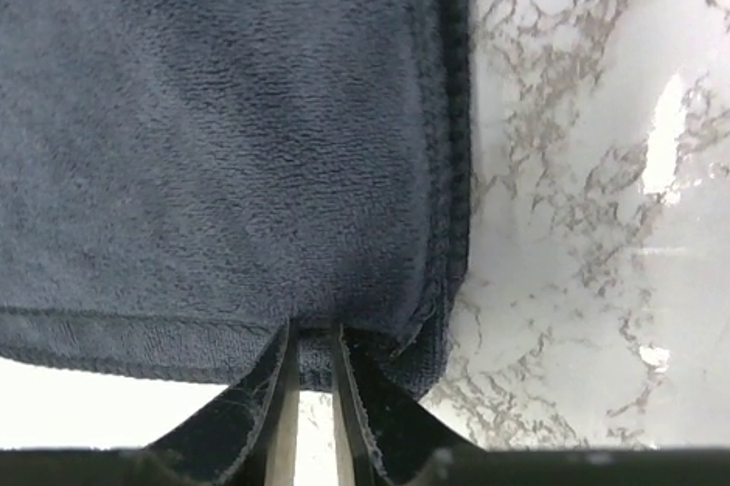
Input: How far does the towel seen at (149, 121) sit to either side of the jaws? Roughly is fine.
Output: left: 40 millimeters
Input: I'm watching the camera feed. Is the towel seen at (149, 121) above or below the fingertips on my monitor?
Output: above
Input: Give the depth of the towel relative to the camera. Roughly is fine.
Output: roughly 151 millimeters
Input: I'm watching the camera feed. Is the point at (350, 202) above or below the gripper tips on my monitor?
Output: above
